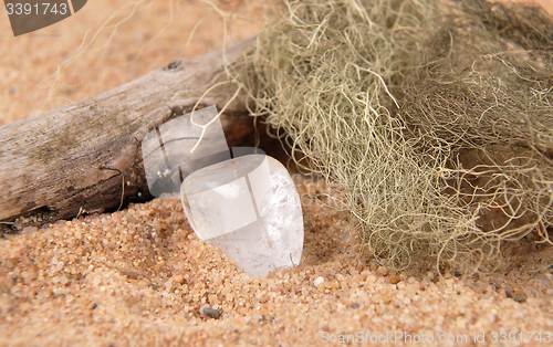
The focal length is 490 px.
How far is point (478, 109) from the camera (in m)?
0.083
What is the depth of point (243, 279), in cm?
8.3
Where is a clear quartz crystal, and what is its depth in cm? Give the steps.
Location: (247, 211)
Endpoints: (197, 170), (300, 256)
Apparent span = sqrt((300 - 197)^2 + (256 - 170)^2) = 134 px
Actual span ≈ 2.3 cm
Distance = focal length * actual span / apparent span = 490 * 2.3 / 134 = 8.4 cm
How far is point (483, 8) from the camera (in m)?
0.107
